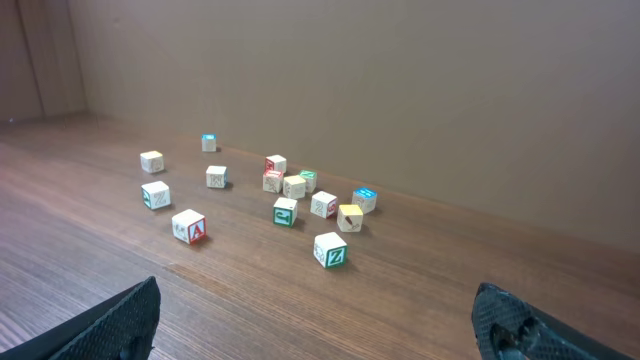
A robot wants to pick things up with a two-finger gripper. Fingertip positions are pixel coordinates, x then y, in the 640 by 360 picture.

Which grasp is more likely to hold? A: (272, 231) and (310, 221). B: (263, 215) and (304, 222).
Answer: B

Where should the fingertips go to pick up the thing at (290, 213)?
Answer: [[264, 220], [302, 213]]

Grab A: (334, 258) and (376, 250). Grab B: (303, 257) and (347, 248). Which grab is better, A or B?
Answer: B

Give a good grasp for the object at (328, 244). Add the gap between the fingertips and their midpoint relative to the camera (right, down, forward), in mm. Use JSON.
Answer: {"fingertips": [[300, 257], [356, 252]], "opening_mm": 74, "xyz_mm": [15, 97, 412]}

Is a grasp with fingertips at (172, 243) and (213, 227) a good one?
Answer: Yes

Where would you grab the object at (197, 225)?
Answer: [[164, 241], [210, 223]]

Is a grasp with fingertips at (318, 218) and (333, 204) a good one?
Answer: Yes

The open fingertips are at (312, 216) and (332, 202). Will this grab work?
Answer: Yes

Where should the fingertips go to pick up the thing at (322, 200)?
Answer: [[304, 214], [340, 205]]

